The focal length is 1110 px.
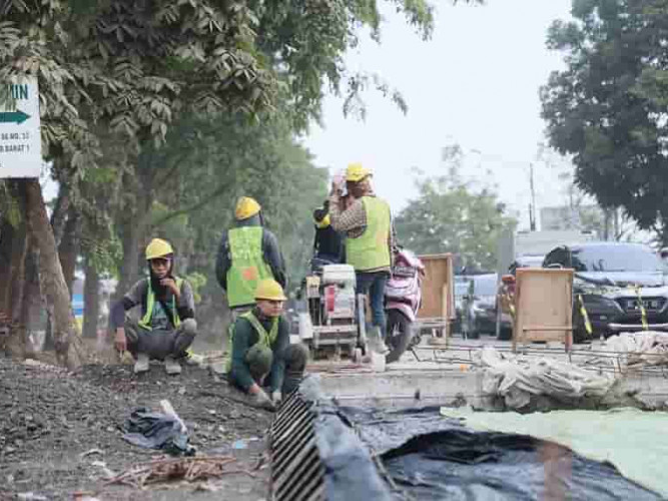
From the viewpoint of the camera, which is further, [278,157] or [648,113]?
[648,113]

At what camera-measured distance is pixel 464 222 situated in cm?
7259

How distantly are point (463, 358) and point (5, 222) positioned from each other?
31.3 ft

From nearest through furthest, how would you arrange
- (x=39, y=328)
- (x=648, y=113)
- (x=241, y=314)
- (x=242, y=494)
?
(x=242, y=494) < (x=241, y=314) < (x=648, y=113) < (x=39, y=328)

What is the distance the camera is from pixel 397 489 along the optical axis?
436 centimetres

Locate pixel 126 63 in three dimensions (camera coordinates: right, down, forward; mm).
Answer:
(-2252, -2029, 12095)

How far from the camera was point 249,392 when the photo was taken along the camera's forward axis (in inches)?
377

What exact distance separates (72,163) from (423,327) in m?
5.23

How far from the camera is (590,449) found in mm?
7799

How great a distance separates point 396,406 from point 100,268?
462 inches

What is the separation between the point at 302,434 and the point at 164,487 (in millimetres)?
907

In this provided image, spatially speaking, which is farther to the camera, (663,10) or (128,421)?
(663,10)

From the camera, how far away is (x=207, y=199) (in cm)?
2780

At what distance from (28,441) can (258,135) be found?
16179mm

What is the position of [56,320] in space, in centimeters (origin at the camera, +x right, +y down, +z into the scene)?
(-305, 76, 1222)

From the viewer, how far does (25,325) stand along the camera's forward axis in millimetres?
19452

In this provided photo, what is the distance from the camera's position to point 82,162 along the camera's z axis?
1156 centimetres

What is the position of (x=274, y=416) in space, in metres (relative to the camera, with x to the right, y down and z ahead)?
(-0.47, 1.33, 8.92)

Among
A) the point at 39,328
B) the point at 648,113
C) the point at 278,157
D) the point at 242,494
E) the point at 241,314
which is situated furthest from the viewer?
the point at 39,328

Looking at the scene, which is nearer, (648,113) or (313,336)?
(313,336)

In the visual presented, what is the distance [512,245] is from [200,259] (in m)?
12.0

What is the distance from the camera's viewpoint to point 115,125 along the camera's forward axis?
11782 millimetres

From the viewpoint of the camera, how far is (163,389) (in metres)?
10.1
